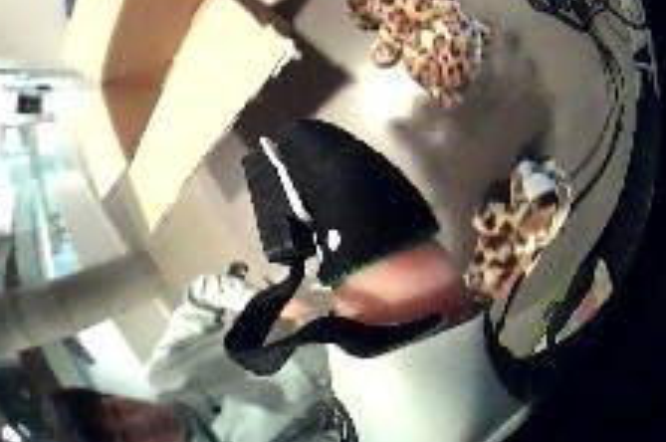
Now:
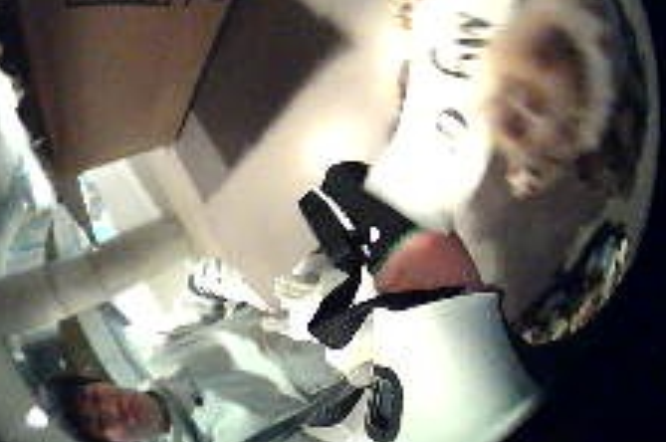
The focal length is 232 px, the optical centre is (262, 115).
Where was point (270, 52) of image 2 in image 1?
[303, 86]
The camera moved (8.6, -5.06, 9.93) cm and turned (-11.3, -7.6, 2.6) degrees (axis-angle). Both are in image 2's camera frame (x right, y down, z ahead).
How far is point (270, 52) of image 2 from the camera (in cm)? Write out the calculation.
Same point in image 1: (303, 86)
Lens distortion: small
Without the rotation = (303, 86) rotated by (11.3, 7.6, -2.6) degrees = (336, 33)
Shift in x = 336 - 270 = 66 px
Pixels from centre = 336 - 262 = 74 px
Depth = (focal length * move right - pixels from centre * move ahead) / shift = (232 * 8.6 - 74 * 9.93) / 66 = (1995.2 - 734.82) / 66 = 1260.38 / 66 = 19.1 cm
